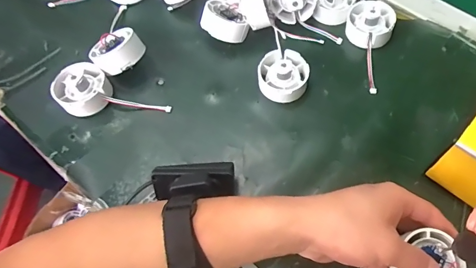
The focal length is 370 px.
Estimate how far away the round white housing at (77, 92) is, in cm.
39.6
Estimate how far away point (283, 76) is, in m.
0.390
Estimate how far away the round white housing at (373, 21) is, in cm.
42.8
